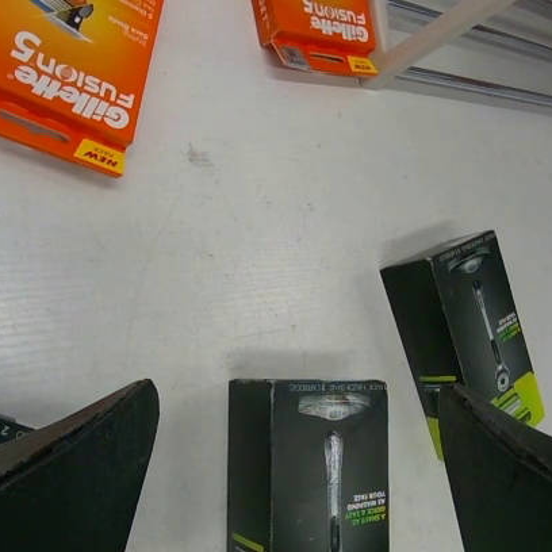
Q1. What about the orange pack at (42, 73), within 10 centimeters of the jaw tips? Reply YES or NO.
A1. NO

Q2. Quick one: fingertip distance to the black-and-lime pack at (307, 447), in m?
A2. 0.186

